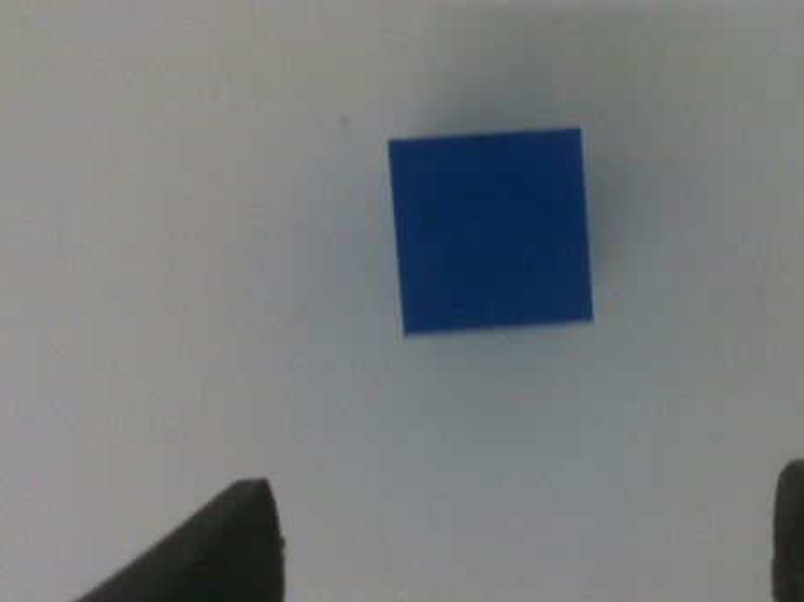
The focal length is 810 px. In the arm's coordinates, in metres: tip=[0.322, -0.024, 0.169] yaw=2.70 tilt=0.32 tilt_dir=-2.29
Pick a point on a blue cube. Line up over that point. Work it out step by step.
Blue cube: at (491, 214)
Going straight down, the gripper lands at: (483, 395)
Offset right in the picture ≈ 0.002 m
Offset up in the picture ≈ 0.054 m
Picture right, in the arm's axes = (cos(yaw), sin(yaw)) = (cos(2.70), sin(2.70)) = (-0.904, 0.427)
Picture up, in the arm's axes = (-sin(yaw), cos(yaw)) = (-0.427, -0.904)
Move = offset right · picture right + offset up · picture up = 0.002 · (-0.904, 0.427) + 0.054 · (-0.427, -0.904) = (-0.025, -0.048) m
Goal = tip + move = (0.322, -0.024) + (-0.025, -0.048) = (0.297, -0.072) m
Distance to move = √((-0.025)² + (-0.048)²) = 0.054 m
Lined up already (within 0.02 m)? 0.054 ≥ 0.02, so no
